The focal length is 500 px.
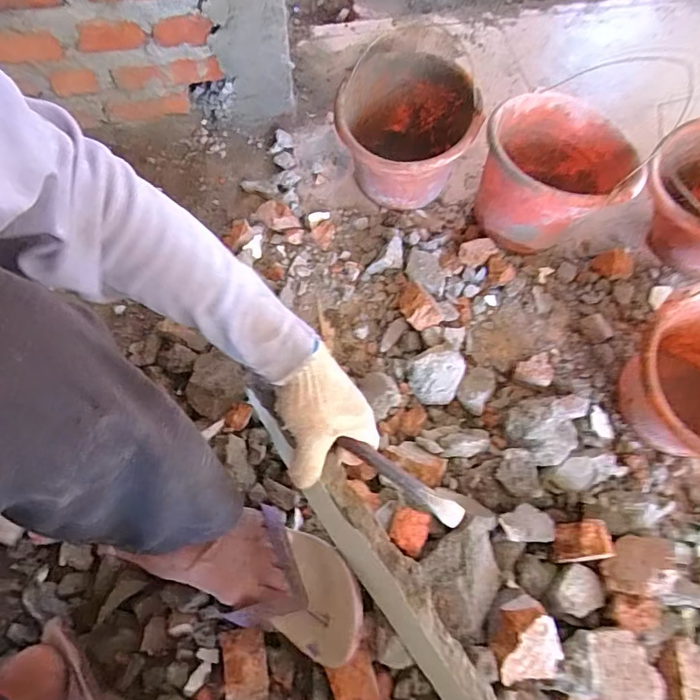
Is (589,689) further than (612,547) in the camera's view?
No

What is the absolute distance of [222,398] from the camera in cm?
66.8

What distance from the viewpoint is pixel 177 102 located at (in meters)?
0.933

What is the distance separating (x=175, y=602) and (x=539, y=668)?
0.396 meters

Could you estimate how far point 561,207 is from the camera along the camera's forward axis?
0.710 m

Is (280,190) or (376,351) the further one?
(280,190)

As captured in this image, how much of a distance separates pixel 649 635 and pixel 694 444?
0.765 feet

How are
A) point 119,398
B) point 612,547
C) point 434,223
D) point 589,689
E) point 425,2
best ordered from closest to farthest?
point 119,398
point 589,689
point 612,547
point 434,223
point 425,2

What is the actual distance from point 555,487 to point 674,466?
17.7cm

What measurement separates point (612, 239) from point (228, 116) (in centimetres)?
74.1

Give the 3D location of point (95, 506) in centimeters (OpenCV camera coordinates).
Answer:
(-15.2, 9.4, 30.1)

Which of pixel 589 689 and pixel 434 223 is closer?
pixel 589 689

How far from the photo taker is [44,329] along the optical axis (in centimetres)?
20.4

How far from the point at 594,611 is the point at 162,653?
49.7 centimetres

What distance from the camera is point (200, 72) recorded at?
0.882 m

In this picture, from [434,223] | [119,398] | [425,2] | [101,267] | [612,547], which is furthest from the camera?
[425,2]

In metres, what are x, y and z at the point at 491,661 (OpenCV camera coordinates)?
(0.144, 0.316, 0.511)

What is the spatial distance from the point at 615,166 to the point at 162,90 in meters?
0.794

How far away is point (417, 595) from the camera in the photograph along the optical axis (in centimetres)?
44.8

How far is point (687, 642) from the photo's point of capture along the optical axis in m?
0.585

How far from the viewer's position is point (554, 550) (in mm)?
617

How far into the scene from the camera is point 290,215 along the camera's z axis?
86.2 centimetres

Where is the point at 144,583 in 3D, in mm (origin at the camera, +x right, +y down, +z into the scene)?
(-240, 273, 587)
